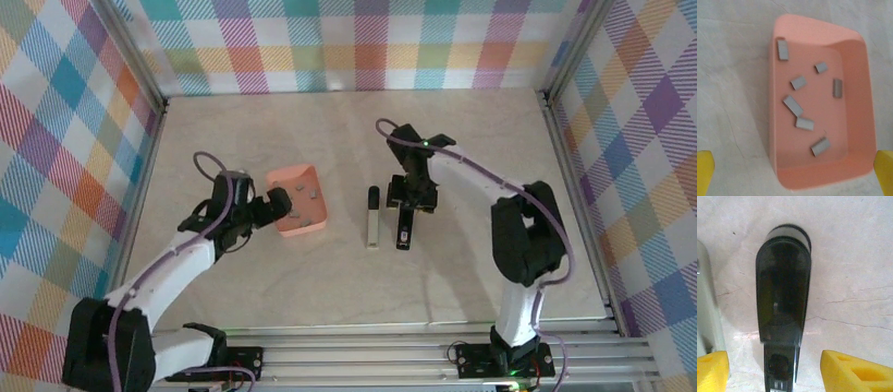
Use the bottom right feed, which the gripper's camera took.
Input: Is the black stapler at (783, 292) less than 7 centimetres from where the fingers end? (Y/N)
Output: Y
